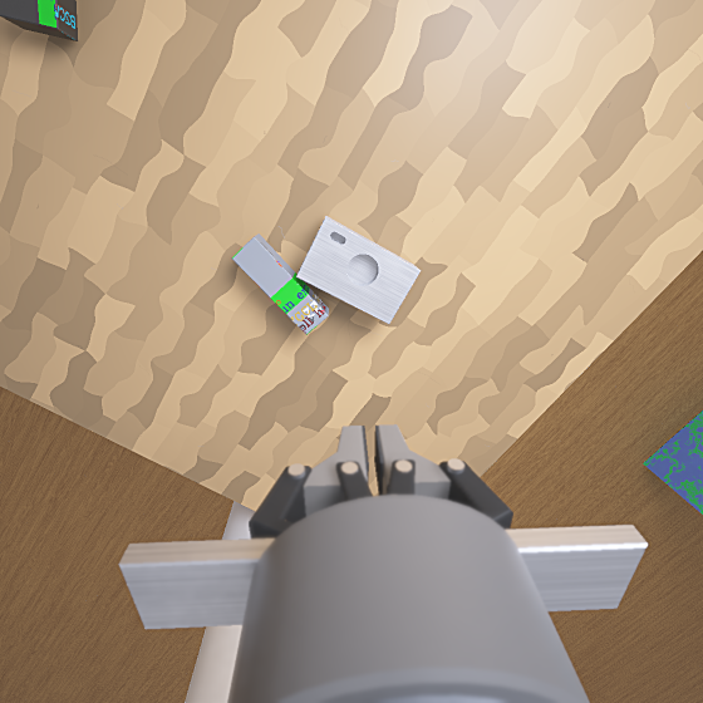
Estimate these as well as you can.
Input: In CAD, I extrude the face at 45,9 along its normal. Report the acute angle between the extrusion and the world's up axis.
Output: 0°
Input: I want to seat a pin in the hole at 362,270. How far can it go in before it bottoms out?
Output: 1 centimetre
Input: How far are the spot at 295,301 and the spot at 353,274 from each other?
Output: 6 centimetres
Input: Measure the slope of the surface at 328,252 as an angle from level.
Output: 0°
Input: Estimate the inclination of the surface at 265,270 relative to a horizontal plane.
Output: 0°
